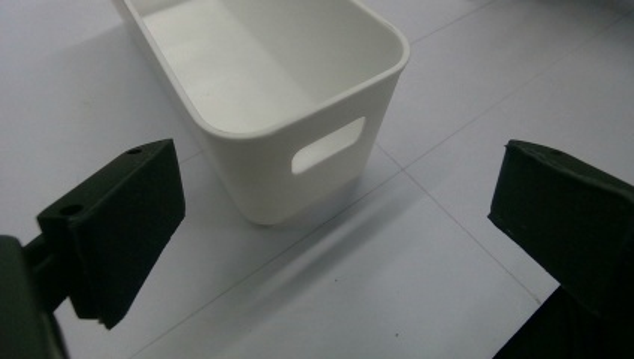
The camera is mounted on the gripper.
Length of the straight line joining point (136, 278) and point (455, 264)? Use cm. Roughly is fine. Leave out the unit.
17
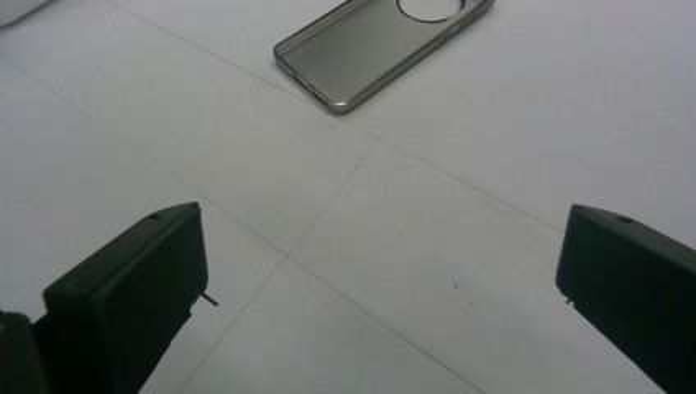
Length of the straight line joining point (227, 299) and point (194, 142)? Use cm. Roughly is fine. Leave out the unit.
11
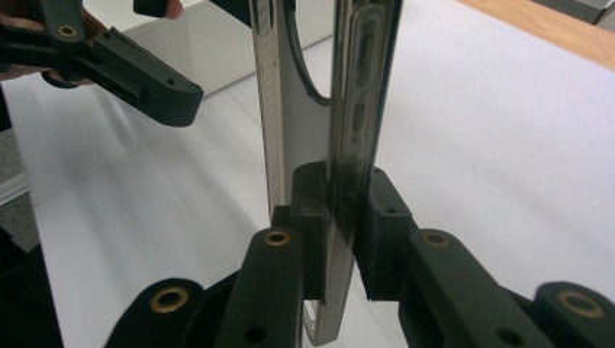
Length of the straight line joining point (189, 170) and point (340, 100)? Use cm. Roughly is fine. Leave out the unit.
24
